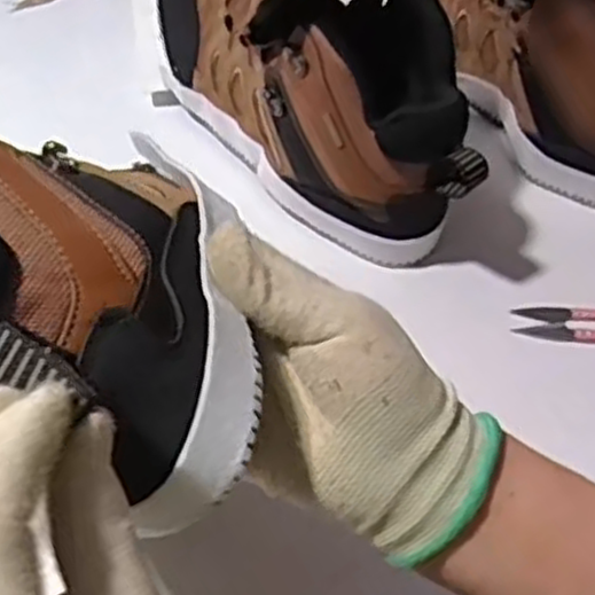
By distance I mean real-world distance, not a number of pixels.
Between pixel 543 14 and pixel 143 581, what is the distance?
0.438 m

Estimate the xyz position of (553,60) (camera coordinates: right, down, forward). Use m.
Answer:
(0.156, -0.144, 0.541)

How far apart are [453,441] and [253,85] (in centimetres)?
30.5

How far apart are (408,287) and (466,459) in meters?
0.244

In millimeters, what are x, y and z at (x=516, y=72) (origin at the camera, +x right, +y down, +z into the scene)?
(137, -140, 553)

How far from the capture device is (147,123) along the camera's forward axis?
60.6 cm

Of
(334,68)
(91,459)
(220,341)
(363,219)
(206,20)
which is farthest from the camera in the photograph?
(206,20)

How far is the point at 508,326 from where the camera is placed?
51.2 cm

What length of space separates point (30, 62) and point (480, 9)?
32.9 cm

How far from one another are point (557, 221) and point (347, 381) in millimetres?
320

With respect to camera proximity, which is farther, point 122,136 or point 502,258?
point 122,136

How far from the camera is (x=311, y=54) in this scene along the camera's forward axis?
46.5cm

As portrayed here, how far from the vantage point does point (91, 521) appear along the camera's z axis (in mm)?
204

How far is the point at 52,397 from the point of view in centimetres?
20.1

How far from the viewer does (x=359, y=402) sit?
285 mm

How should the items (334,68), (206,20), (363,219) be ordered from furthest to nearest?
1. (206,20)
2. (363,219)
3. (334,68)

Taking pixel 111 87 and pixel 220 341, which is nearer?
pixel 220 341

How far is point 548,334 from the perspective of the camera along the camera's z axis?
0.509 meters

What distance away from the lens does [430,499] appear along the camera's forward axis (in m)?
0.293

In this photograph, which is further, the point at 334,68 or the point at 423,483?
the point at 334,68

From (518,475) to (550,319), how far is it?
223mm

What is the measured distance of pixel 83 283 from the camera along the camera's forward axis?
24.2cm

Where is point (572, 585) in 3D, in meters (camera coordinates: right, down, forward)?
(0.098, 0.103, 0.309)
